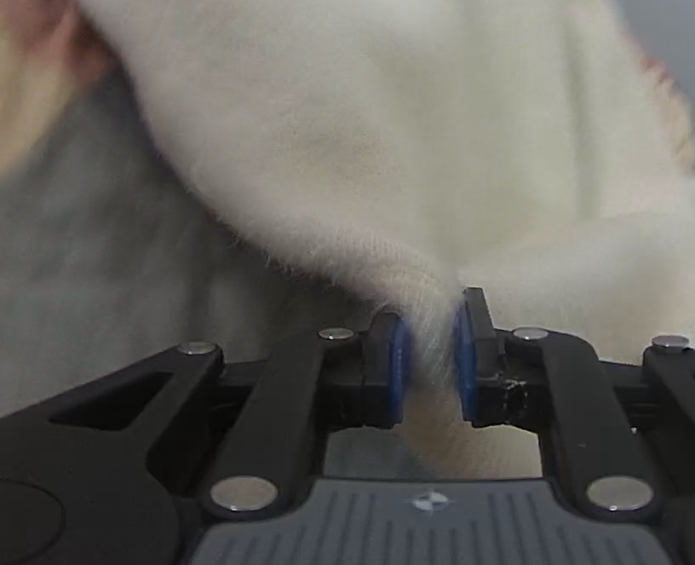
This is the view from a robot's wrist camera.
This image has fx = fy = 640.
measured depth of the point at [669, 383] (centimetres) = 8.3
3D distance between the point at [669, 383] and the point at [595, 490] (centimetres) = 2.8
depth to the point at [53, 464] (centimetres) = 7.2
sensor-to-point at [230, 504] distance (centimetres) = 6.8
